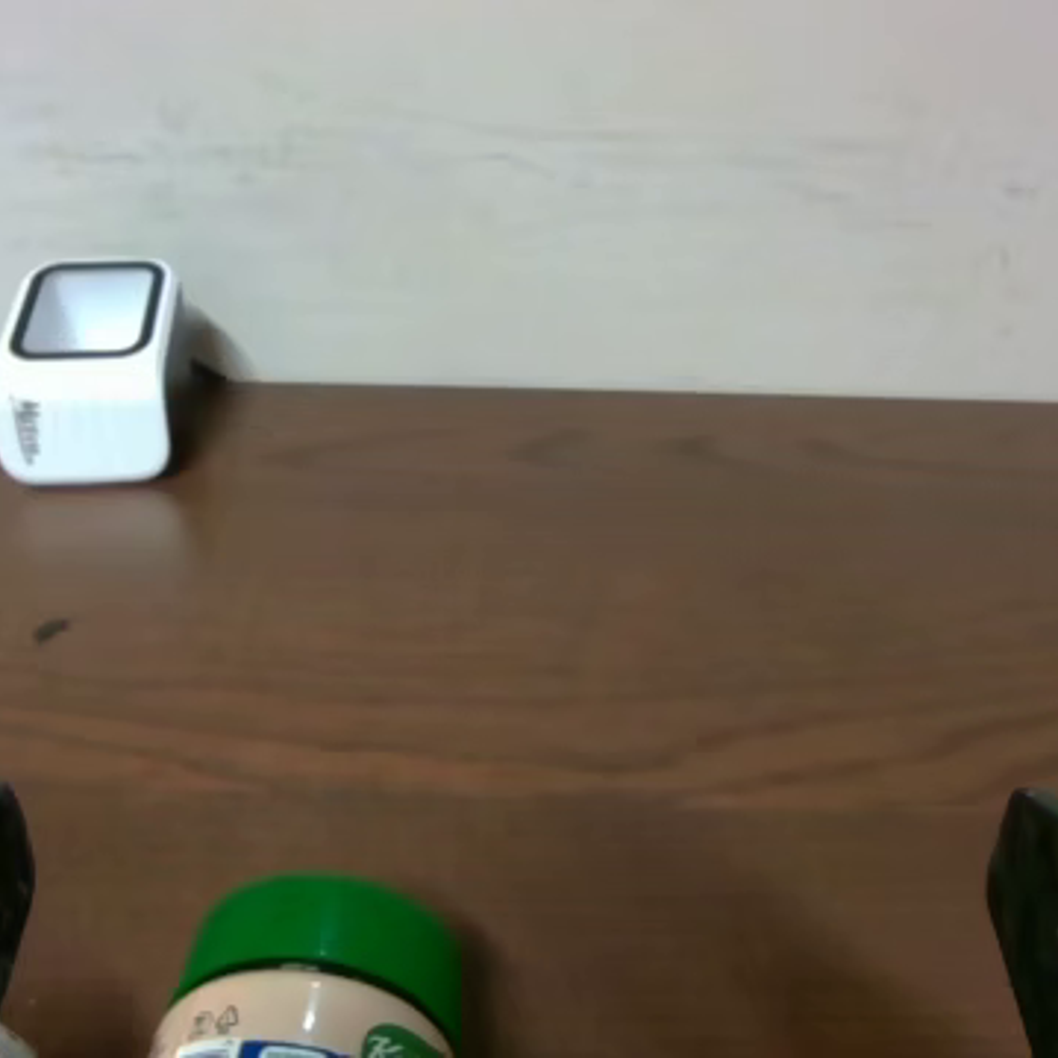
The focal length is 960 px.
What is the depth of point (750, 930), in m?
0.278
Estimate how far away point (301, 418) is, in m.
0.579
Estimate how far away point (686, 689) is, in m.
0.369
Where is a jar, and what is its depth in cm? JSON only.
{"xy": [321, 980], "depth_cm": 19.3}
